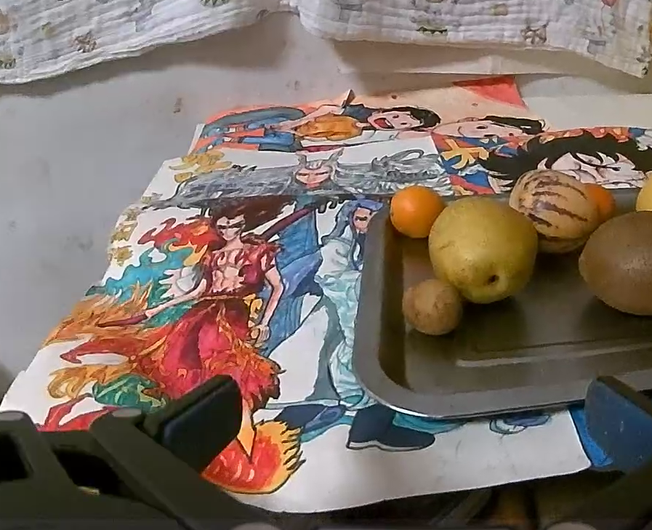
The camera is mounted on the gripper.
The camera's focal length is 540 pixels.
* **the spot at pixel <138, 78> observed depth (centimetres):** 61.7
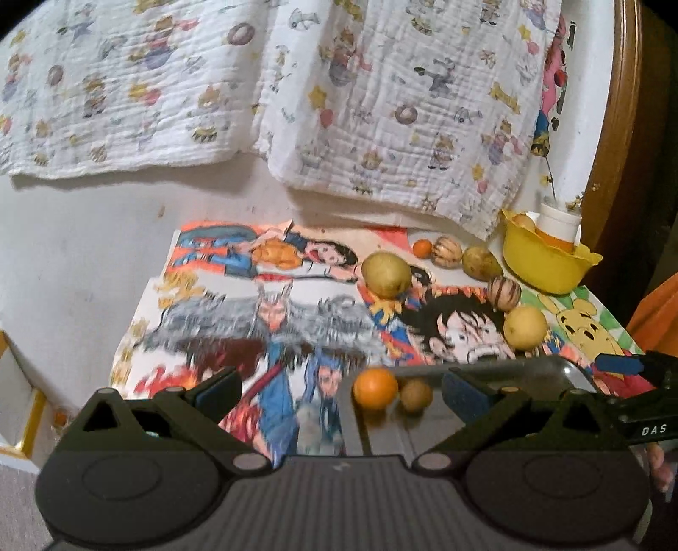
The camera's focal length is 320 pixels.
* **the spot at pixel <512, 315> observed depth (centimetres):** 33.9
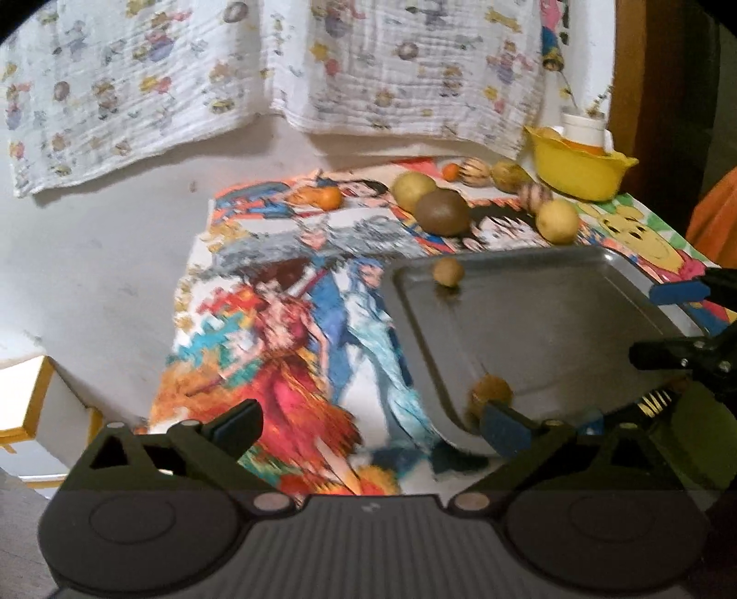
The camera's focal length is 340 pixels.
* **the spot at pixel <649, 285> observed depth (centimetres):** 28.6
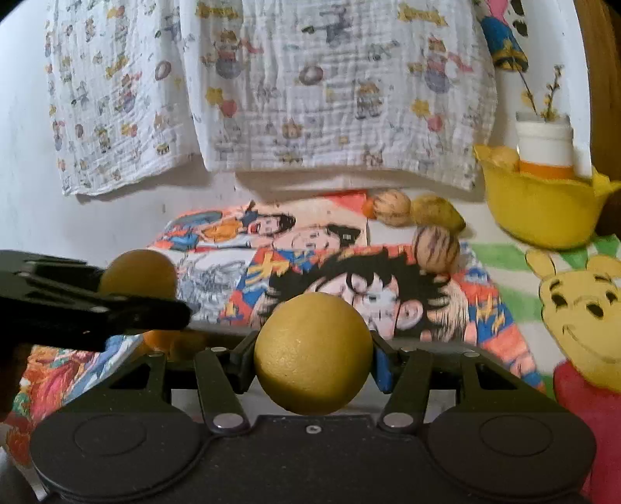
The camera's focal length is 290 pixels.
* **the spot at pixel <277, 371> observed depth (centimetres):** 10.2
